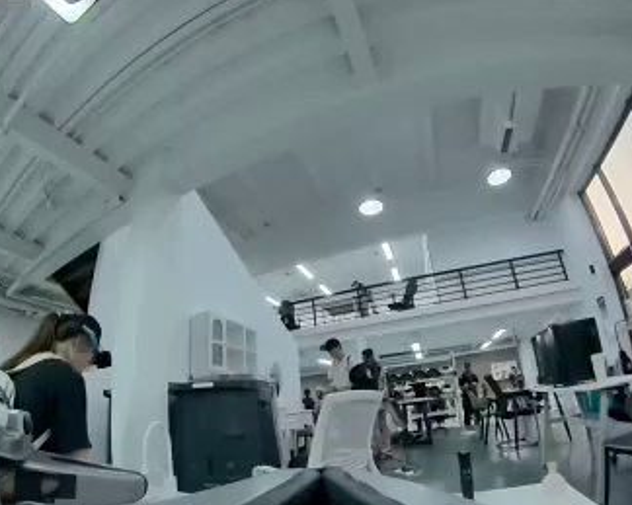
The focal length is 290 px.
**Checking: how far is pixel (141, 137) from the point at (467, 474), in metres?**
2.59 m.

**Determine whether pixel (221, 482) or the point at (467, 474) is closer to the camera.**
The point at (467, 474).

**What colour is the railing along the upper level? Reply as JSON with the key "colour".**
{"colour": "black"}

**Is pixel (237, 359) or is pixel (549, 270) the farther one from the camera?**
Pixel (549, 270).

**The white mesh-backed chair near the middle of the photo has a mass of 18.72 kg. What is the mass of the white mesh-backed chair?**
18.72 kg

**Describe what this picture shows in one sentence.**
A wide-angle view of a bright, high-ceilinged workspace with people, desks and chairs on the main floor and a railed mezzanine above.

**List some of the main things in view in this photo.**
People, chairs, desks, monitors, ceiling lights, a railing, a large bin-like container

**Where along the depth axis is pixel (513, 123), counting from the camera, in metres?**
4.85 m.

